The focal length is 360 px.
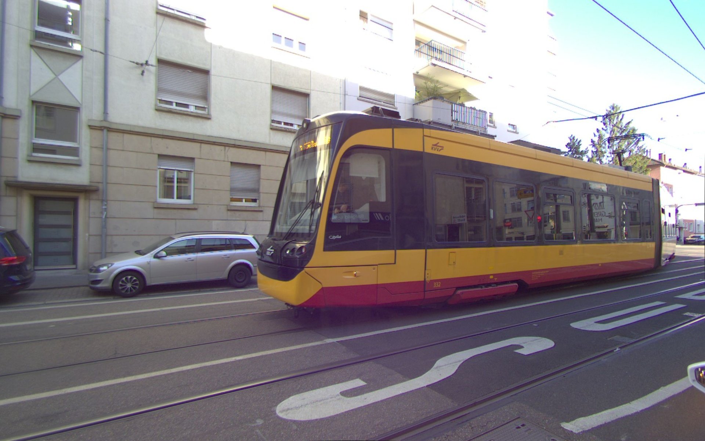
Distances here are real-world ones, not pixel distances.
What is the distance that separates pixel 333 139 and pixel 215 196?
28.8 feet

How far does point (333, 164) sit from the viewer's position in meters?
6.39

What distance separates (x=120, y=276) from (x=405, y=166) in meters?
7.36

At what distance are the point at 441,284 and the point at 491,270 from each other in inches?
56.9

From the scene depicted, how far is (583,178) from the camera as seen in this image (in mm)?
9808

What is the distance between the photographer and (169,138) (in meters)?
12.8

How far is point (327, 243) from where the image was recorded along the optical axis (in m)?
5.48

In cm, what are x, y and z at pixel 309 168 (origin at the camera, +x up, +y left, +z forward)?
(107, 92, 731)

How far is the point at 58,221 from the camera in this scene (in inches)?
453

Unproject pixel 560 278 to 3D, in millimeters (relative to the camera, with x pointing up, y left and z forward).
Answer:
(-1313, -5089, 8943)

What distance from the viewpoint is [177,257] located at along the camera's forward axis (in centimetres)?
939

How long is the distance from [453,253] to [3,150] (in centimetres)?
1276

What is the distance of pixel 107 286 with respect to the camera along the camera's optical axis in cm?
885

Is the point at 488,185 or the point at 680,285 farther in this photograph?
the point at 680,285

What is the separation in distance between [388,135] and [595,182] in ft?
24.2

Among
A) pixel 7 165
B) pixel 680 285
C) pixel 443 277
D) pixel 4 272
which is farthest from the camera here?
pixel 7 165

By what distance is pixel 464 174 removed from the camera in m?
6.88

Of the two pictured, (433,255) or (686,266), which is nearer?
(433,255)

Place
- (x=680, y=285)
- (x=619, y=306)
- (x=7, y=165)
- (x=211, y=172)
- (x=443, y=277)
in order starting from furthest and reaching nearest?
1. (x=211, y=172)
2. (x=7, y=165)
3. (x=680, y=285)
4. (x=619, y=306)
5. (x=443, y=277)

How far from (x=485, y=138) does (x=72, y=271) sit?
12.5 m

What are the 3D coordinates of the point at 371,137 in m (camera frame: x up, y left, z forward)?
(1.30, -0.27, 5.75)

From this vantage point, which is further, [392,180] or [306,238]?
[392,180]

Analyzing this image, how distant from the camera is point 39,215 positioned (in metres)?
11.2
